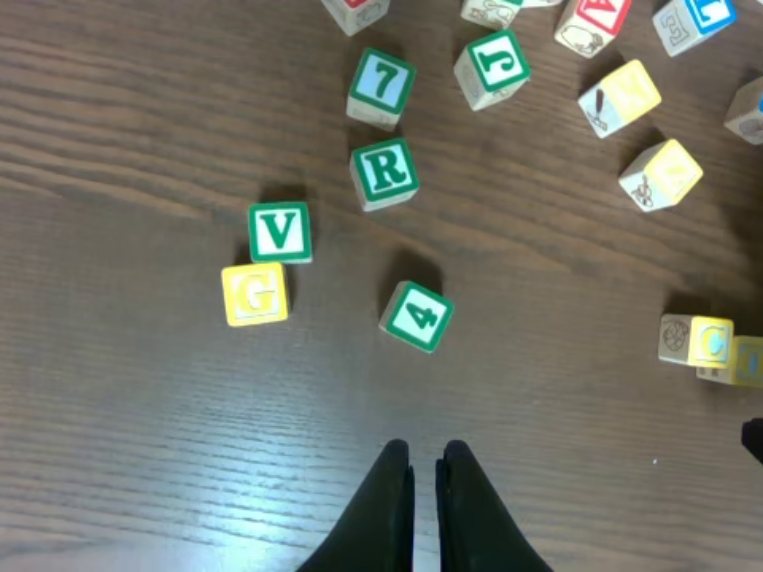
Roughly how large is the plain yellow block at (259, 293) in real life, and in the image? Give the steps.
Physical span ~ 3.1 cm
Opposite edges: (224, 298), (285, 291)
Span in pixels = sqrt((285 - 224)**2 + (298 - 291)**2) = 61 px
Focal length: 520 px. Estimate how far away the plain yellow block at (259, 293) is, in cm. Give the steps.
Depth = focal length * physical span / span in pixels = 520 * 3.1 / 61 = 26.4 cm
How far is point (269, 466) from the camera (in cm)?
29.4
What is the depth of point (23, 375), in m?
0.271
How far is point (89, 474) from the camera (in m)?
0.276
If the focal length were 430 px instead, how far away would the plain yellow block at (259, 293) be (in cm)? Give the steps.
Depth = focal length * physical span / span in pixels = 430 * 3.1 / 61 = 21.9 cm
